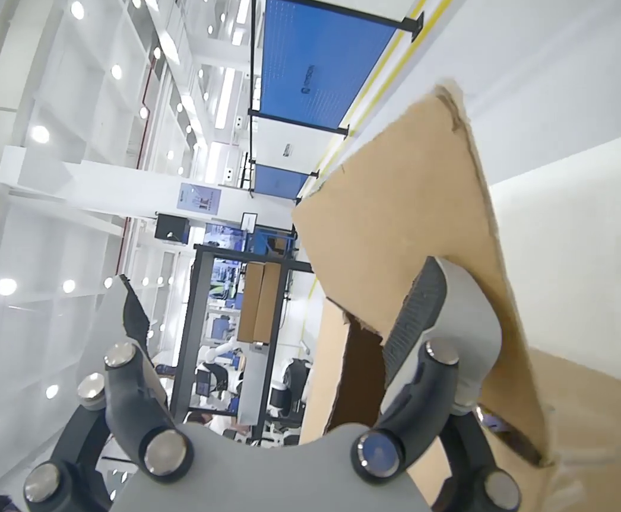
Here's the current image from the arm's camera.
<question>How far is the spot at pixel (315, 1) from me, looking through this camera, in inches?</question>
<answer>It's about 69.0 inches away.</answer>
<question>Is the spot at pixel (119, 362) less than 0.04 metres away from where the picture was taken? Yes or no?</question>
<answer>no</answer>
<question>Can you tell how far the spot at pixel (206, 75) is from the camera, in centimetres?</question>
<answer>Approximately 546.6 centimetres.</answer>
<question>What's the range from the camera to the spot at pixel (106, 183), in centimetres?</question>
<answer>Looks like 401.0 centimetres.</answer>
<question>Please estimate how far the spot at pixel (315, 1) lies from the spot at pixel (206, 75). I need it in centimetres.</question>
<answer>Around 472.7 centimetres.</answer>
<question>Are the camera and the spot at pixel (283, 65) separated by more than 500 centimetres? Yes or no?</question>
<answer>no</answer>
